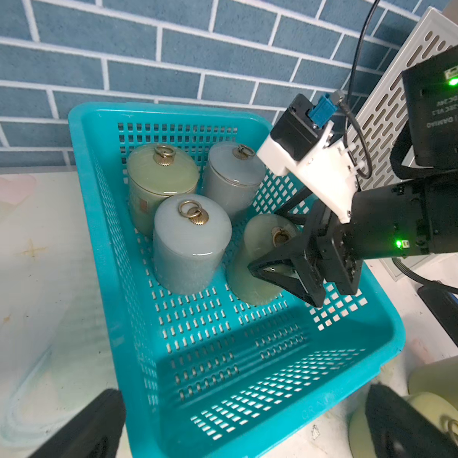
1. Sighting down the gripper, is the blue canister at (193,229) within 4.3 centimetres of that line?
Options: Yes | No
No
2. How far is the blue canister at (193,229) from where the picture was taken?
Options: 41 centimetres | 26 centimetres
26 centimetres
